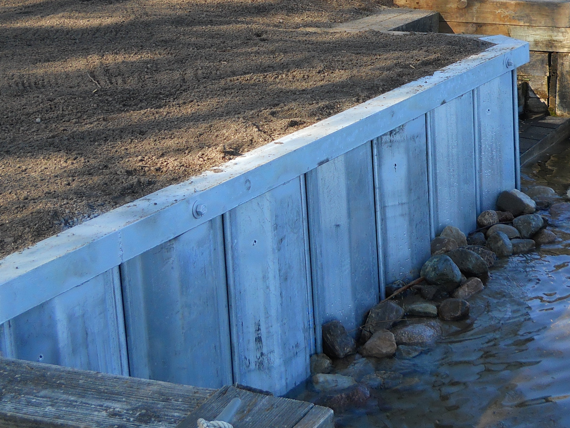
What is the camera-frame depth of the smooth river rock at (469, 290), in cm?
440.9
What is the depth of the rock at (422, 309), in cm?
441.2
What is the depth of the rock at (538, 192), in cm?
585.2
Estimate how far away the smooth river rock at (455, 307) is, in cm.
423.6
